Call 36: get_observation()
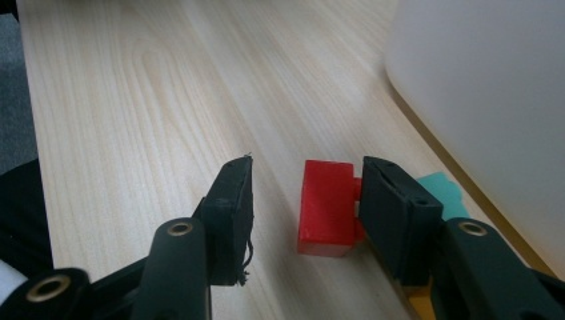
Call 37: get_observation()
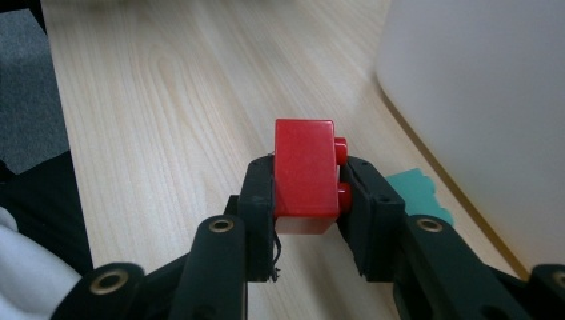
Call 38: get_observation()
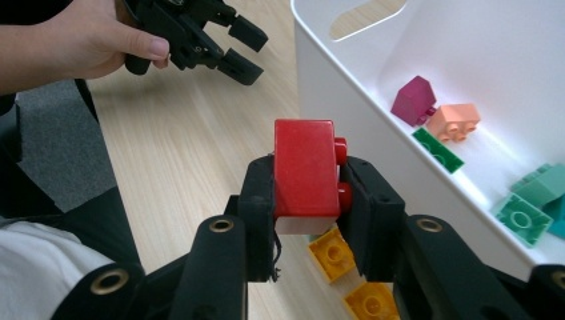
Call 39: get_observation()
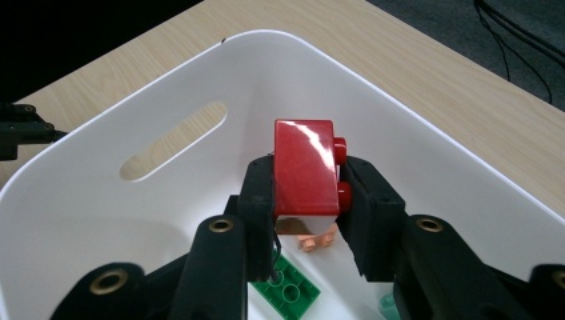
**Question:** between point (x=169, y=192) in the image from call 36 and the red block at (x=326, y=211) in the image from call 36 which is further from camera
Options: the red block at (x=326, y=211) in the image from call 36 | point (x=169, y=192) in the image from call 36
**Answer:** point (x=169, y=192) in the image from call 36

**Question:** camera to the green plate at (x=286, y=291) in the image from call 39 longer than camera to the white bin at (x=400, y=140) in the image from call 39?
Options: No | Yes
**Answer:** Yes

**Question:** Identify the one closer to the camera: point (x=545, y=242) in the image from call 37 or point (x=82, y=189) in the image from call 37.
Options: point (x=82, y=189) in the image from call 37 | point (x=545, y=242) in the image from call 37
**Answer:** point (x=545, y=242) in the image from call 37

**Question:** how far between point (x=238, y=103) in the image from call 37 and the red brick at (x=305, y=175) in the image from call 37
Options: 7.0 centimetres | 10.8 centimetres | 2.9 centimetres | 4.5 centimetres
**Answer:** 10.8 centimetres

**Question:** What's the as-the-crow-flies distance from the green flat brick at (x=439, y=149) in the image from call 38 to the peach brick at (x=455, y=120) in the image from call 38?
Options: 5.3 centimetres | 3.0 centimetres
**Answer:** 3.0 centimetres

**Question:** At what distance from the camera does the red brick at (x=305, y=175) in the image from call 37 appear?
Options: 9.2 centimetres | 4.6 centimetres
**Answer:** 9.2 centimetres

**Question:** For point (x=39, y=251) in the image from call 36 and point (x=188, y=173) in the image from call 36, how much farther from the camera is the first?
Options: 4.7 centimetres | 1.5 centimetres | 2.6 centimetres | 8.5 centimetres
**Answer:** 4.7 centimetres

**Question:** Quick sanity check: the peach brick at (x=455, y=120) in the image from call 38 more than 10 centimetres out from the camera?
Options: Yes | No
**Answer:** Yes

